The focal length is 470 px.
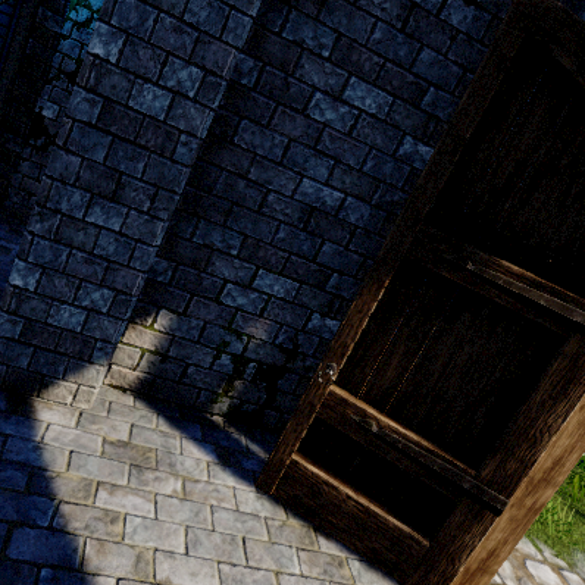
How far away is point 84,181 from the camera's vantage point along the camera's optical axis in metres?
2.66

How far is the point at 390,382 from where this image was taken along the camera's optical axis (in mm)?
3198

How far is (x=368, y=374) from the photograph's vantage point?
3216 millimetres

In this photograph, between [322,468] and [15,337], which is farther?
[322,468]

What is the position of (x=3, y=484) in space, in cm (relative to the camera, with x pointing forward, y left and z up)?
(254, 157, -103)

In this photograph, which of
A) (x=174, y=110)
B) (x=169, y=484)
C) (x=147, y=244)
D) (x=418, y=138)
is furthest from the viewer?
(x=418, y=138)

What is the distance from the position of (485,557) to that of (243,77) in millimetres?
3649

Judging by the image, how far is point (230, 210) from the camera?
129 inches

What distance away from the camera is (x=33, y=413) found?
3046 mm

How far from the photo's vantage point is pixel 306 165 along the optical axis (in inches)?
129

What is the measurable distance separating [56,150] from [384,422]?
262 cm

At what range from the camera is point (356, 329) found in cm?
308

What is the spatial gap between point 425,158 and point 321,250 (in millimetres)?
1020

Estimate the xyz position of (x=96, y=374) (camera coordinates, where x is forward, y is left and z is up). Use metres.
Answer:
(3.22, 1.37, -0.55)

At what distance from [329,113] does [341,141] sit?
0.71ft

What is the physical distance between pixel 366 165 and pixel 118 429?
2.57 m

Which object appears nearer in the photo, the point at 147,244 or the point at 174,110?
the point at 174,110

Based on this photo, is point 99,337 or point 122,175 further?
point 99,337

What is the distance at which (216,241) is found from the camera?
3.35 m

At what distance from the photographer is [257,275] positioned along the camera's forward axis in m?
3.54

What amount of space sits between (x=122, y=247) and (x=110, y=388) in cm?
131

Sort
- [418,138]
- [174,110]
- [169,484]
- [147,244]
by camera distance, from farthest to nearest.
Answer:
[418,138], [169,484], [147,244], [174,110]

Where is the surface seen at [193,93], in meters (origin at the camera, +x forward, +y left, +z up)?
(2.60, 0.59, 1.18)
